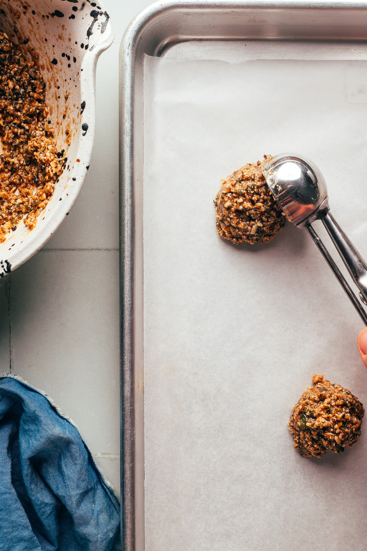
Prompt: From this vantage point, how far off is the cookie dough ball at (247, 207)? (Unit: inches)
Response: About 12 in from the camera.

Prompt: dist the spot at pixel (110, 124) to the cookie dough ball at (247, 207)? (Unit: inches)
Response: I get 4 in.

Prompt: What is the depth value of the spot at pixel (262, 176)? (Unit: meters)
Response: Estimated at 0.30 m.

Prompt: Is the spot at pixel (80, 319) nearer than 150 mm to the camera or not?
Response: no

